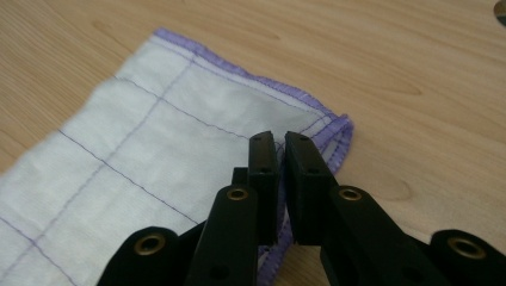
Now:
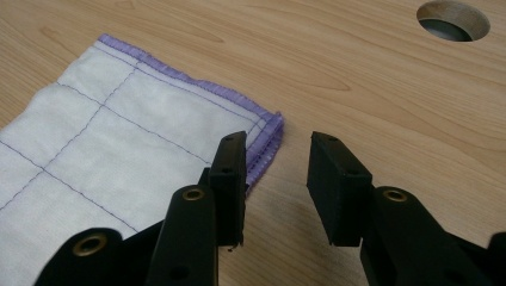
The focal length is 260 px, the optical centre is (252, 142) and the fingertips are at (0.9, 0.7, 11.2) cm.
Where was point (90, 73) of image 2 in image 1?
[147, 66]
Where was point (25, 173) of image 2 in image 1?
[88, 166]
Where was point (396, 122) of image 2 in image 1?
[477, 131]
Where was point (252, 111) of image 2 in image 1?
[316, 108]
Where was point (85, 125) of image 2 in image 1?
[143, 118]
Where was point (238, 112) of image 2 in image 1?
[301, 107]
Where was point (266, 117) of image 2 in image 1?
[332, 116]
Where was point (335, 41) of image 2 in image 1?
[402, 40]
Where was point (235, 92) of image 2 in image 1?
[298, 89]
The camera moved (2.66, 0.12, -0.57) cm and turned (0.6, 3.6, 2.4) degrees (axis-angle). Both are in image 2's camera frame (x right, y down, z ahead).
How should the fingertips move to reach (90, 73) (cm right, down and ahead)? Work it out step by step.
Match in image 1: (147, 66)
Lens distortion: small
Corrected for the turn = (147, 66) rotated by (-0.6, -3.6, -2.4) degrees = (125, 72)
Disparity in x = 125 − 90 = 35 px
Pixels from centre = 125 − 252 = -127 px
Depth = (focal length × move right − pixels from centre × move ahead) / disparity = (260 × 2.66 − (-127) × (-0.57)) / 35 = (691.6 − 72.39) / 35 = 619.21 / 35 = 17.7 cm
Right of the camera ≈ -11.2 cm
Down from the camera ≈ -4.8 cm
From the fingertips = (right, down, depth) − fingertips = (-11.2, -4.8, 17.7) − (0.9, 0.7, 11.2) = (-12.1, -5.5, 6.5) cm
Between the fingers? no
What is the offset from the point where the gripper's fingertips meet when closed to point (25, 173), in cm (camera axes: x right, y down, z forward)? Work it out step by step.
Match in image 1: (88, 166)
Lens distortion: small
Corrected for the turn = (88, 166) rotated by (-0.6, -3.6, -2.4) degrees = (65, 177)
Disparity in x = 65 − 25 = 40 px
Pixels from centre = 65 − 252 = -187 px
Depth = (focal length × move right − pixels from centre × move ahead) / disparity = (260 × 2.66 − (-187) × (-0.57)) / 40 = (691.6 − 106.59) / 40 = 585.01 / 40 = 14.6 cm
Right of the camera ≈ -12.9 cm
Down from the camera ≈ 1.7 cm
From the fingertips = (right, down, depth) − fingertips = (-12.9, 1.7, 14.6) − (0.9, 0.7, 11.2) = (-13.8, 1.0, 3.4) cm
Between the fingers? no
